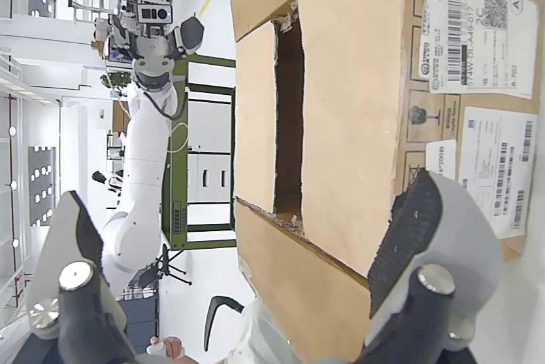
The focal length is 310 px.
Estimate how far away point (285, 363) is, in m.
0.75
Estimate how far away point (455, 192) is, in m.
0.09
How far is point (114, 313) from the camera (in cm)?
7.7
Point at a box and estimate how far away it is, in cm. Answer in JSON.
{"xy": [340, 109], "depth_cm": 24.3}
